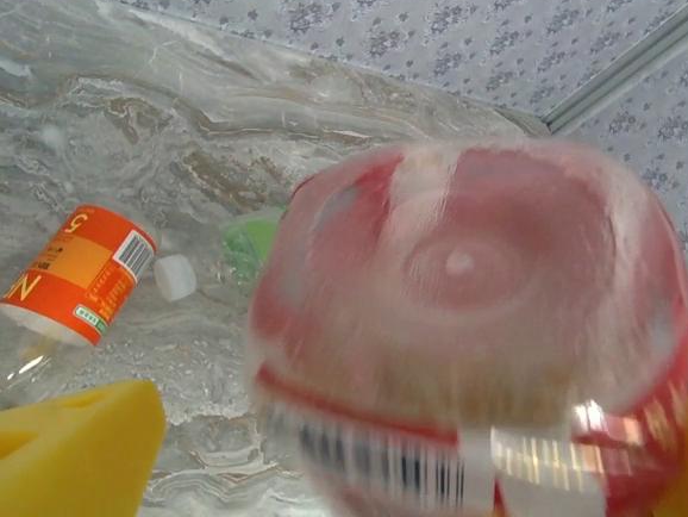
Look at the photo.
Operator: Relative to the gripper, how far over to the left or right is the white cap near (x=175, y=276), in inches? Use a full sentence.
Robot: I need to move sideways to line up with the white cap near (x=175, y=276), and the move is 6 in to the left.
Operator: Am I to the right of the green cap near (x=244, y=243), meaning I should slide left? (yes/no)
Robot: yes
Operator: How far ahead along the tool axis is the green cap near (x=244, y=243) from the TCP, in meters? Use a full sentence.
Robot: Moving straight along its axis, the tool tip reaches the level of the green cap near (x=244, y=243) after 0.25 m.
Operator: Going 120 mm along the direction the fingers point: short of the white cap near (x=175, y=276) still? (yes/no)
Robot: yes
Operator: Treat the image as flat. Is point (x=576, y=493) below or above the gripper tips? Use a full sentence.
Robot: In the image, point (x=576, y=493) is below the gripper tips.
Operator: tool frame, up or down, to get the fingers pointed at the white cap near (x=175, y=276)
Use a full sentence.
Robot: To aim directly at the white cap near (x=175, y=276), the end effector must shift, in its own frame, down.
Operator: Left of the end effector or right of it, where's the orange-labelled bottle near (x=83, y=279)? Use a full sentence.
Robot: To center on the orange-labelled bottle near (x=83, y=279), the arm must translate left.
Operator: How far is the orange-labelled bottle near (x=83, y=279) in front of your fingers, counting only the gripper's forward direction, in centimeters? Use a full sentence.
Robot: In the gripper's forward direction, the gap from the tips to the orange-labelled bottle near (x=83, y=279) measures 17 cm.
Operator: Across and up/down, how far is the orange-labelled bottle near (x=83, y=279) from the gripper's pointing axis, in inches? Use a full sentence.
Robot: The sideways and vertical offset from the gripper's axis to the orange-labelled bottle near (x=83, y=279) is 7 in to the left and 3 in down.
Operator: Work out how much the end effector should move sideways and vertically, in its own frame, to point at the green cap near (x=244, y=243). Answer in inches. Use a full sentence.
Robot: To line the gripper up with the green cap near (x=244, y=243) in its own frame, it should move 4 in to the left and 4 in down.
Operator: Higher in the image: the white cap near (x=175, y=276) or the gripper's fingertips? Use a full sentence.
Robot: In the image, the white cap near (x=175, y=276) appears higher than the gripper's fingertips.
